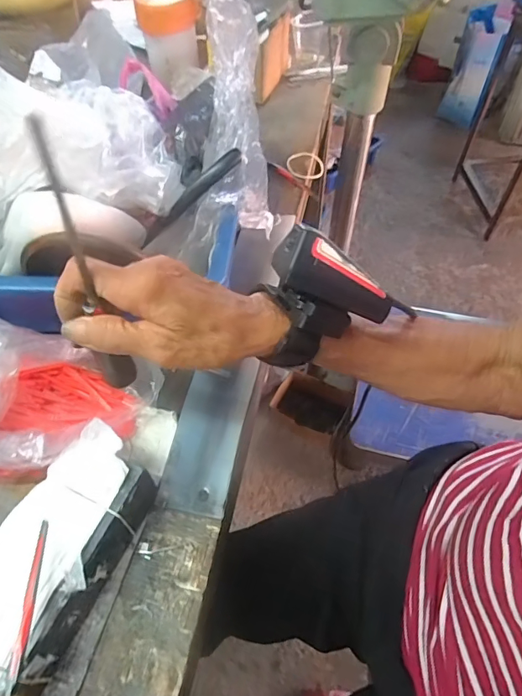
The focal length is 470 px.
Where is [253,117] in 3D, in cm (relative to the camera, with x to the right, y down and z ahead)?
(-0.9, -20.0, 43.2)

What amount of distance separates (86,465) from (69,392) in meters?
0.10

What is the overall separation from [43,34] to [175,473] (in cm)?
70.6

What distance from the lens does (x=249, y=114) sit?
1.425 feet

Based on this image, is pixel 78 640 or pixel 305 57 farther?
pixel 305 57

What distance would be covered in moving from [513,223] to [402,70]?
92.3cm

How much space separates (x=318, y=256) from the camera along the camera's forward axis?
25.5cm

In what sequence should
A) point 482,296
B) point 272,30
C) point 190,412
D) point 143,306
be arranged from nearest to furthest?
point 143,306 < point 190,412 < point 272,30 < point 482,296

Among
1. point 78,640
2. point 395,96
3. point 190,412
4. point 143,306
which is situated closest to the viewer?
point 143,306

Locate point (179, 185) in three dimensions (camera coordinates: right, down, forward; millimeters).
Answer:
(-78, -149, 446)

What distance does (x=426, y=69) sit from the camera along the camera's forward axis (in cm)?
196.8

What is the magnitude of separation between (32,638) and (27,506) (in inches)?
3.16

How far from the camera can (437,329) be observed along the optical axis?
0.32 m

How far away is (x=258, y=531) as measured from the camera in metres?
0.48

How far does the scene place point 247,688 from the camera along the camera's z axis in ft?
2.46

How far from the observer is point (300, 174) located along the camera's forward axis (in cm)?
57.7

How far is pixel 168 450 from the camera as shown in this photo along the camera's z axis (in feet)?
1.16

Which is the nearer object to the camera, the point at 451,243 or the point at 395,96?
the point at 451,243

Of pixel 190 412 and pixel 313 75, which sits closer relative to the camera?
pixel 190 412

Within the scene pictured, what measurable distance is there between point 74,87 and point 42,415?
0.942 ft

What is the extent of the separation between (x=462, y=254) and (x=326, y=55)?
0.85 m

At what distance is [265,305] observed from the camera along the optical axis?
287 millimetres

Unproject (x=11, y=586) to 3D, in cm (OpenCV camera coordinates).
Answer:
(-14.9, 14.3, 25.5)
